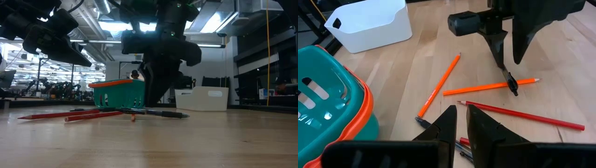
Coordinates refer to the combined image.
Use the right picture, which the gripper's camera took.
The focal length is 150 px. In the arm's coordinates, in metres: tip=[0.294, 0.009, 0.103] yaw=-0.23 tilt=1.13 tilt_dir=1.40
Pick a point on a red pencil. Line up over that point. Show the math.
Red pencil: at (521, 116)
Spot straight below the gripper: (468, 162)
Offset right in the picture ≈ 0.083 m
Offset up in the picture ≈ 0.058 m
Picture right, in the arm's axes = (cos(yaw), sin(yaw)) = (cos(-0.23), sin(-0.23)) = (0.974, -0.228)
Picture up, in the arm's axes = (-sin(yaw), cos(yaw)) = (0.228, 0.974)
Move = offset right × picture right + offset up × picture up = 0.083 × (0.974, -0.228) + 0.058 × (0.228, 0.974) = (0.094, 0.038) m
Goal = tip + move = (0.294, 0.009) + (0.094, 0.038) = (0.388, 0.047) m
Length of the move = √(0.094² + 0.038²) = 0.101 m
Lined up to begin with (within 0.02 m)? 0.101 ≥ 0.02, so no
